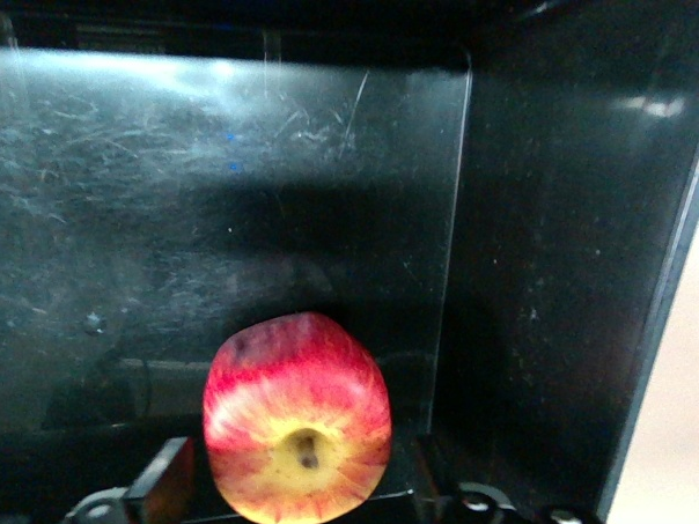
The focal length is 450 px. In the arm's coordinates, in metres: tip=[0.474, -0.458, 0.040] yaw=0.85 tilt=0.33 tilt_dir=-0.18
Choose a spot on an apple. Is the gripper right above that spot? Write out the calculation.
Apple: pixel (298, 422)
Where the gripper would land: (304, 452)
Error right in the image ≈ -0.002 m
Error up in the image ≈ 0.027 m
Image right, in the arm's axes = (cos(yaw), sin(yaw)) = (cos(0.85), sin(0.85)) = (0.660, 0.751)
Image up, in the arm's axes = (-sin(yaw), cos(yaw)) = (-0.751, 0.660)
Move = error right × image right + error up × image up = -0.002 × (0.660, 0.751) + 0.027 × (-0.751, 0.660) = (-0.022, 0.016) m
New position = tip + move = (0.474, -0.458) + (-0.022, 0.016) = (0.452, -0.442) m
Distance to move = √((-0.022)² + 0.016²) = 0.027 m
Lined up (within 0.02 m)? 0.027 ≥ 0.02, so no
